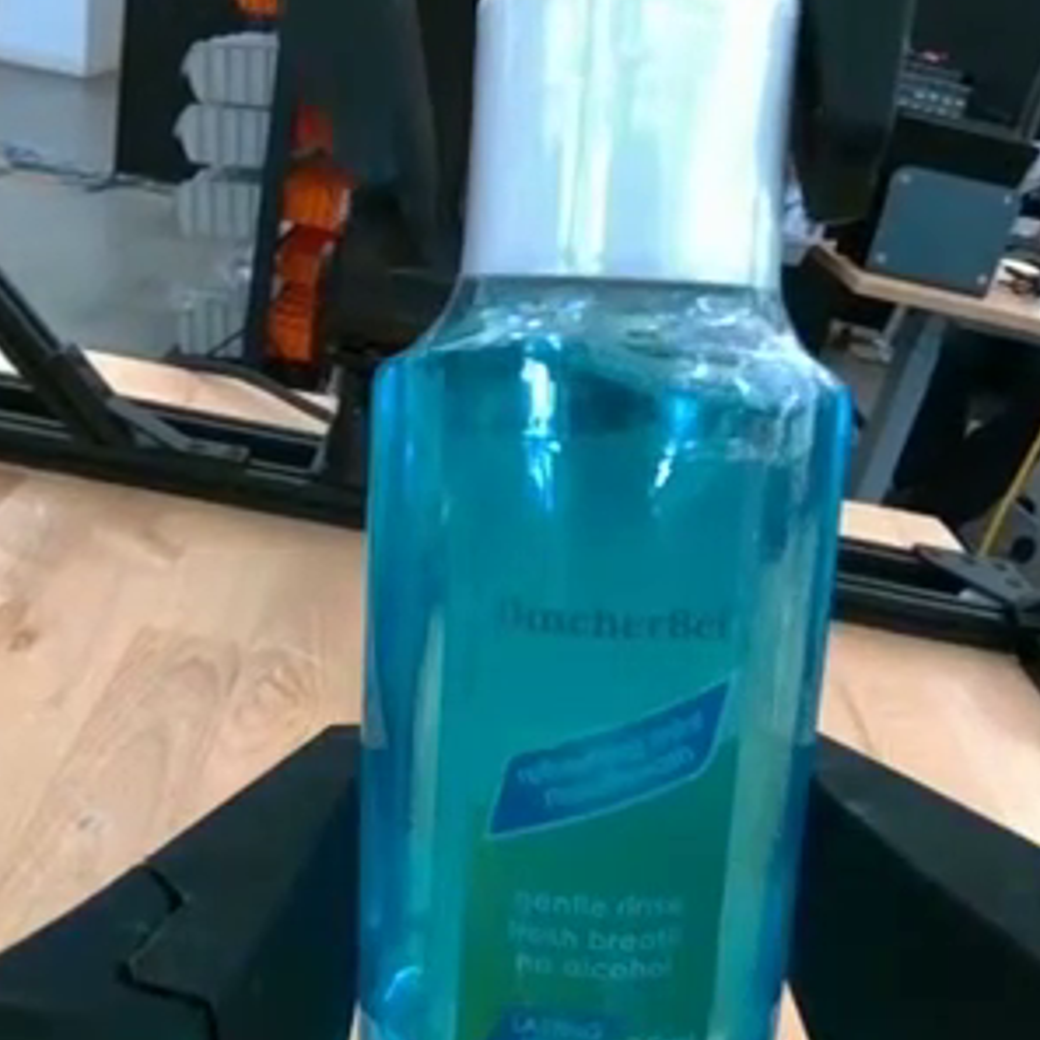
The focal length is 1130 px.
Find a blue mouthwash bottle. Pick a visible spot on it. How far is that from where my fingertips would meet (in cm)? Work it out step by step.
Where the fingertips would meet: pixel (560, 764), depth ≈ 10.9 cm
Blue mouthwash bottle: pixel (604, 642), depth ≈ 8.2 cm
Ahead = object depth − fingertip depth = 8.2 − 10.9 = -2.7 cm
Right of the fingertips ≈ 0.1 cm
Down from the fingertips ≈ -1.3 cm
Distance = √(ahead² + right² + down²) = √((-2.7)² + 0.1² + (-1.3)²) = 3.0 cm
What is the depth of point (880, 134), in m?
0.082
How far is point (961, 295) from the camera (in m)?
2.051
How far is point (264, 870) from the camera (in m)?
0.073
